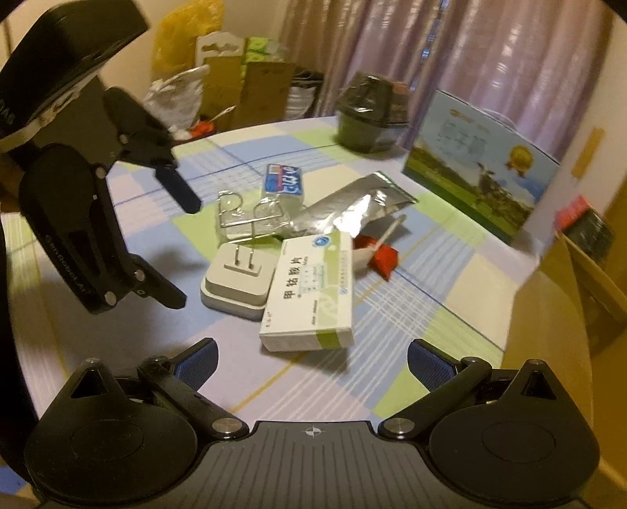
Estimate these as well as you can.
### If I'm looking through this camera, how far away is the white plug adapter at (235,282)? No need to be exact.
Looks like 0.23 m.

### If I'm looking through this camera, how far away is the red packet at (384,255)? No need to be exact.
Looks like 0.33 m.

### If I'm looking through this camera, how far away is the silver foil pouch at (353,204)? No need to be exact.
Looks like 0.32 m.

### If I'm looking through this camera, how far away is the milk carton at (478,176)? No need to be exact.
Looks like 0.45 m.

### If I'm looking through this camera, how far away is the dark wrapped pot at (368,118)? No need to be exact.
Looks like 0.50 m.

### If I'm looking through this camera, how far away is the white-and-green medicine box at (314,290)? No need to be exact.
Looks like 0.23 m.

